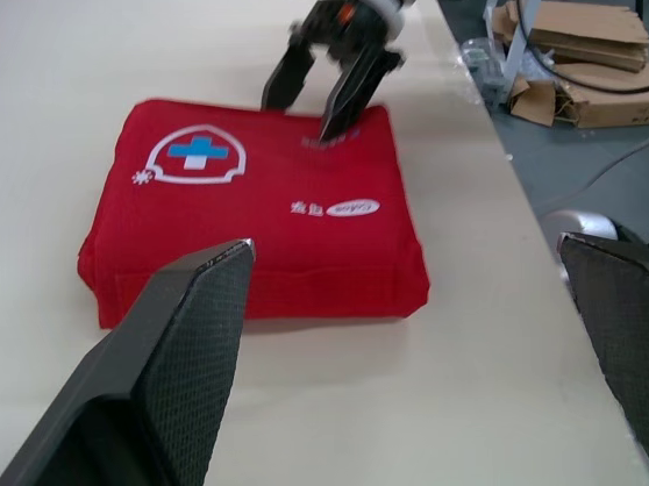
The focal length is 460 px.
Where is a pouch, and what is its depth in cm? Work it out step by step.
Location: (255, 208)
Endpoints: (95, 215), (407, 203)
Span in pixels = sqrt((407 - 95)**2 + (215 - 203)**2) = 312 px
Physical span ~ 16.8 cm
Depth = focal length * physical span / span in pixels = 460 * 16.8 / 312 = 24.8 cm
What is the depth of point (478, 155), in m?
0.37
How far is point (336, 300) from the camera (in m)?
0.24
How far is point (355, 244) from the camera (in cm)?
23.7
